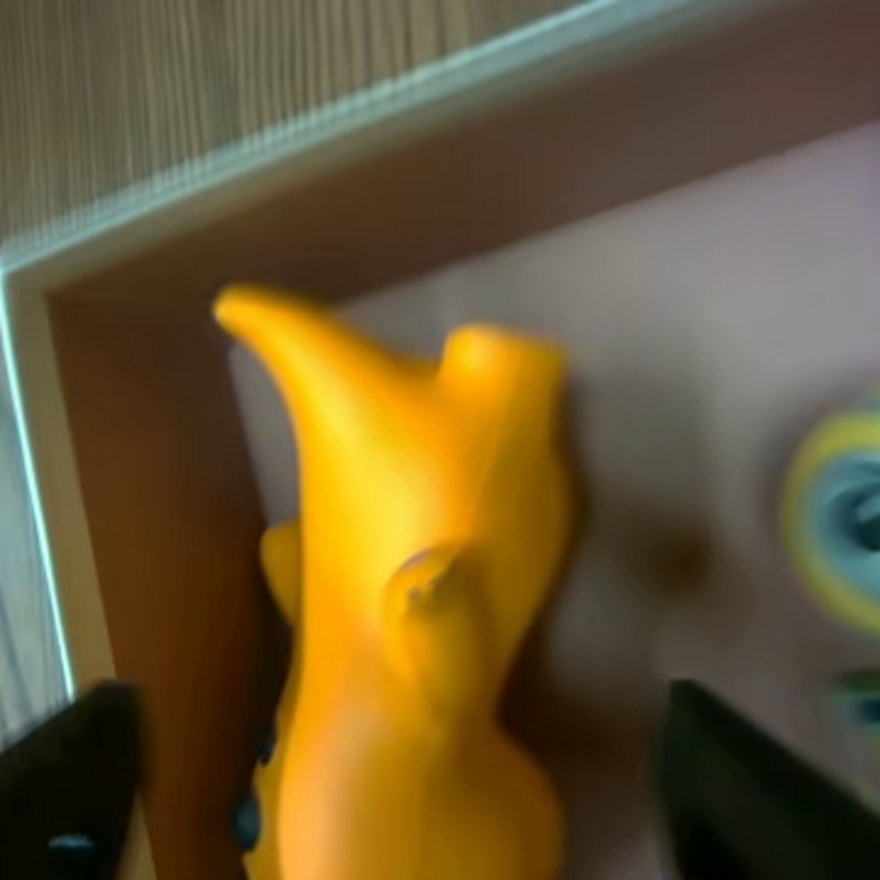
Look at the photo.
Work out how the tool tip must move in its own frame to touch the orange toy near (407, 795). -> right: 0.4 cm, down: 5.5 cm, forward: 3.8 cm
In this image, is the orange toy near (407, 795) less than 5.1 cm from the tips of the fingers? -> no
